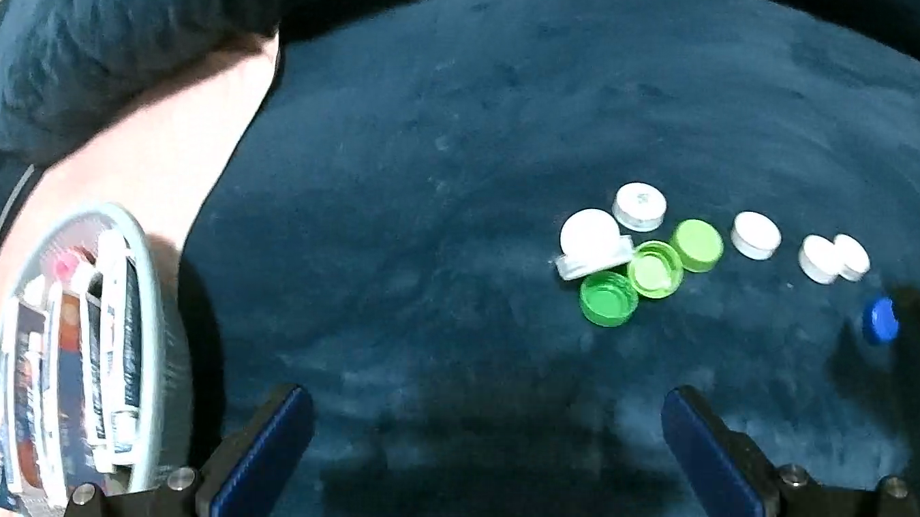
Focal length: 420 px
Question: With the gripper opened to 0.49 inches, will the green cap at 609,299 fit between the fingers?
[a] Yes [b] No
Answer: b

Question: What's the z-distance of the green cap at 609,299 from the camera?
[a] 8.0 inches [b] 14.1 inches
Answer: a

